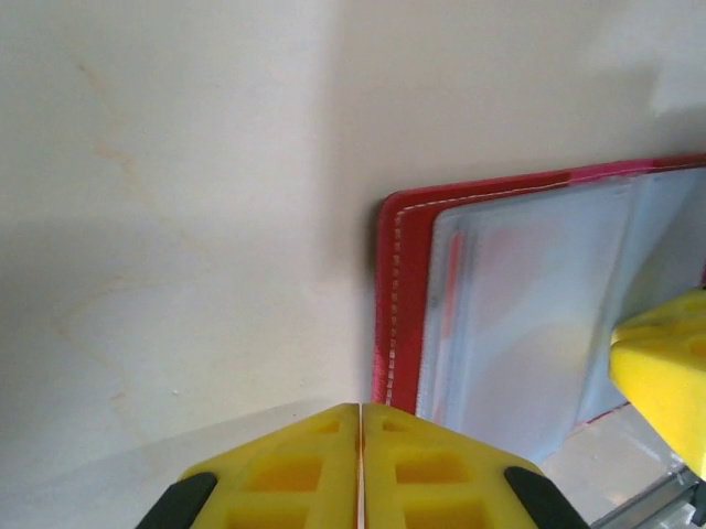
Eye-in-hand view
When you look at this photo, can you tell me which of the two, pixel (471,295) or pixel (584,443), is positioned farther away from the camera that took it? Of the pair pixel (471,295) and pixel (584,443), the one farther out is pixel (584,443).
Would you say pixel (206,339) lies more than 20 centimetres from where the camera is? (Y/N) N
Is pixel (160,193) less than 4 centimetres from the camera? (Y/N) N
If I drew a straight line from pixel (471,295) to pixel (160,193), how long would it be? The distance separating pixel (471,295) and pixel (160,193) is roughly 7.6 centimetres.
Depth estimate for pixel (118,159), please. Pixel (118,159) is at a depth of 6.5 centimetres.
